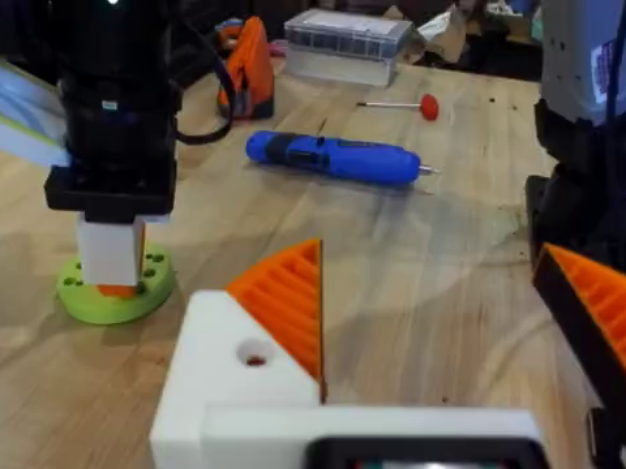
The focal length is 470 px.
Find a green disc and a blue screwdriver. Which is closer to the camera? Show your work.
Green disc: at (101, 309), depth ≈ 35.7 cm
Blue screwdriver: at (333, 155), depth ≈ 53.9 cm
Depths: 35.7 < 53.9
Answer: green disc
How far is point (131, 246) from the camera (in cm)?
29.6
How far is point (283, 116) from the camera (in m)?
0.70
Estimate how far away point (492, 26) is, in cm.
162.3
